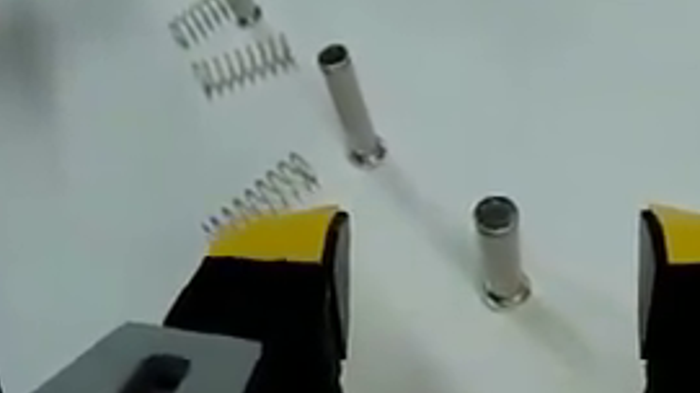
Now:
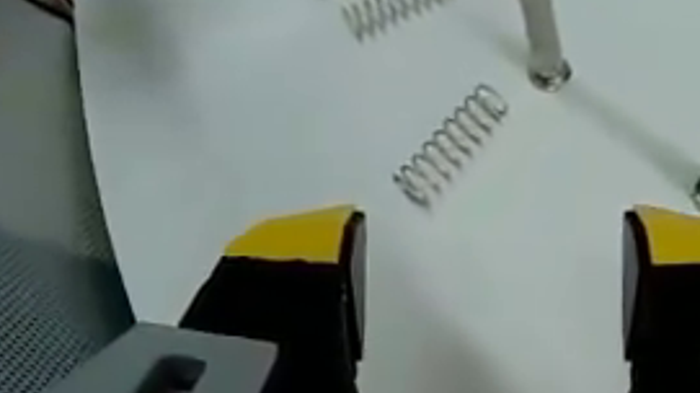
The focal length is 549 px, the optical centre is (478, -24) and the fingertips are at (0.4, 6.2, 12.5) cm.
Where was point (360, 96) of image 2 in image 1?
[195, 149]
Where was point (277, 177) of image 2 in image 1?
[117, 212]
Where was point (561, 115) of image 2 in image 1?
[367, 192]
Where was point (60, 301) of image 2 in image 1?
out of view
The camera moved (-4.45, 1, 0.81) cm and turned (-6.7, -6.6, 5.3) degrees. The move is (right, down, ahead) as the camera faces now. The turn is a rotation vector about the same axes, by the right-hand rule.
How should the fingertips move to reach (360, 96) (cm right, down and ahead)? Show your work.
Match in image 1: (195, 149)
Lens distortion: too large to triangulate
Depth ≈ 23.5 cm
Right of the camera ≈ -5.2 cm
Down from the camera ≈ 5.3 cm
Offset = (right, down, depth) - fingertips = (-5.2, 5.3, 23.5) - (0.4, 6.2, 12.5) = (-5.6, -0.9, 11.0) cm
Between the fingers? no
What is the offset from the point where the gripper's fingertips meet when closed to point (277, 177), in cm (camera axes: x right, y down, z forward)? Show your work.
Match in image 1: (117, 212)
Lens distortion: too large to triangulate
Depth ≈ 21.1 cm
Right of the camera ≈ -8.5 cm
Down from the camera ≈ 8.5 cm
Offset = (right, down, depth) - fingertips = (-8.5, 8.5, 21.1) - (0.4, 6.2, 12.5) = (-8.9, 2.3, 8.6) cm
Between the fingers? no
